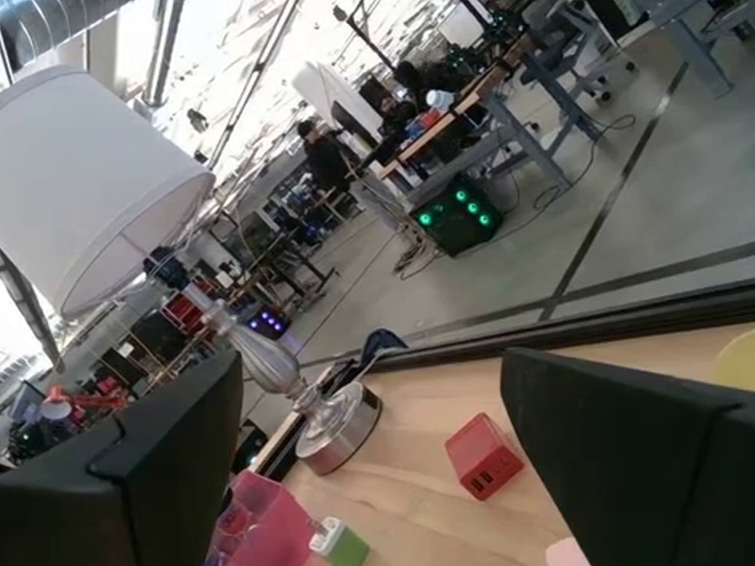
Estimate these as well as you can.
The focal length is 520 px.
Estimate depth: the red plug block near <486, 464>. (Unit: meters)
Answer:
roughly 0.393 meters
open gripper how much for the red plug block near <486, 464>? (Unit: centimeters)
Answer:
roughly 4.4 centimeters
